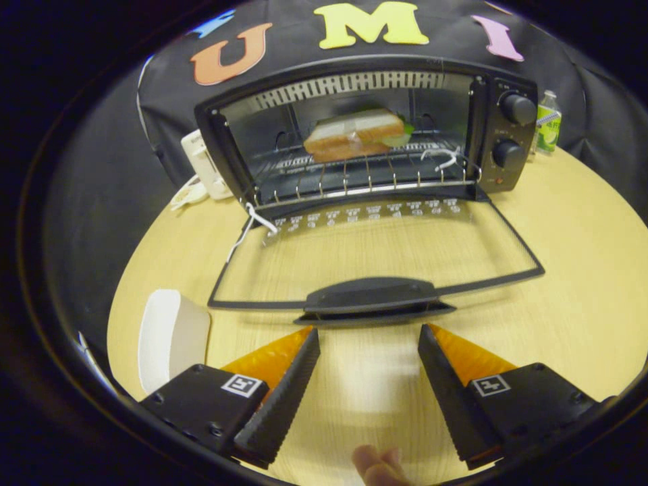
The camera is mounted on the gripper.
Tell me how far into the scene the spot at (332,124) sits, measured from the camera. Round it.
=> It's roughly 0.24 m from the lens.
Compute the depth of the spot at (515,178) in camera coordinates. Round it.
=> Somewhere near 0.17 m.
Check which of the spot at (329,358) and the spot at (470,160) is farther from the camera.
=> Looks like the spot at (470,160).
